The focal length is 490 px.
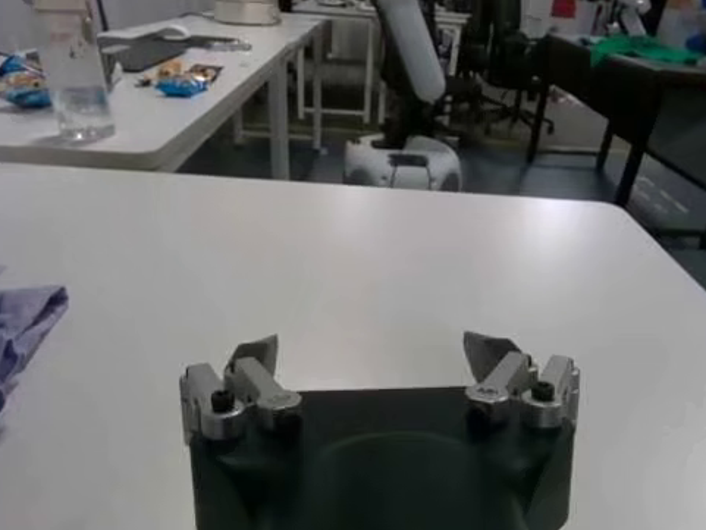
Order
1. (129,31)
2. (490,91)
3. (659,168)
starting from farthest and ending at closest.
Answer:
1. (490,91)
2. (659,168)
3. (129,31)

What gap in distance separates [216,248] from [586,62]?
7.881 feet

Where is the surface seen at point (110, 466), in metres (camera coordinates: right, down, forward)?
(-0.130, 0.108, 0.267)

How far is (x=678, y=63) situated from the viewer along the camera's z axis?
1.933 metres

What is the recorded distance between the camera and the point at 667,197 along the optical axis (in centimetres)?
267.6

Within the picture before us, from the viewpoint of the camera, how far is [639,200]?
8.603 feet

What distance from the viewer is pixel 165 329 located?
363 millimetres

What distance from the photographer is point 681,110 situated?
7.084 feet

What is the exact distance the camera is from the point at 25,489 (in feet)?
0.835

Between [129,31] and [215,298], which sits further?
[129,31]

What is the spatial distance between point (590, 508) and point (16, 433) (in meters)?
0.320

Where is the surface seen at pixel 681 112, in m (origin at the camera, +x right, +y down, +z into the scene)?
(1.527, -0.710, 2.161)

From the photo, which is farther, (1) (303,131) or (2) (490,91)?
(2) (490,91)

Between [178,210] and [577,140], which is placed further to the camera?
[577,140]

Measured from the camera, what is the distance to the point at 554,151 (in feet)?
10.814

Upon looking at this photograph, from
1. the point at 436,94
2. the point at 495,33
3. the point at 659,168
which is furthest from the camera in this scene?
the point at 495,33

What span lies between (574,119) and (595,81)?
1.935 metres

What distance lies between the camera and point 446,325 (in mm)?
379

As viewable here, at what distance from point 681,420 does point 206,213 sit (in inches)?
17.98

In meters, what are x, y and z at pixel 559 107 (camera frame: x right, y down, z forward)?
(1.837, -1.393, 4.212)

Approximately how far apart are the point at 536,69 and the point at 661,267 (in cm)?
289.3

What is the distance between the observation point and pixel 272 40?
5.639 ft

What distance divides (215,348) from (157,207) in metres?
0.245
